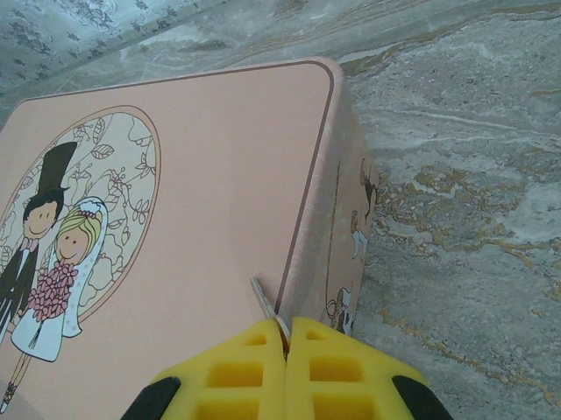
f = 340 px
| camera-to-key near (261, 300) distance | 10.1 centimeters |
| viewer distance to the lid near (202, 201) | 12.9 centimeters |
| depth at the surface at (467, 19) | 20.7 centimeters |
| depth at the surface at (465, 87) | 19.2 centimeters |
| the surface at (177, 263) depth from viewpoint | 12.4 centimeters |
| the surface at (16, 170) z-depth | 20.1 centimeters |
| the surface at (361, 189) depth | 16.1 centimeters |
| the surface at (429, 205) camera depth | 17.7 centimeters |
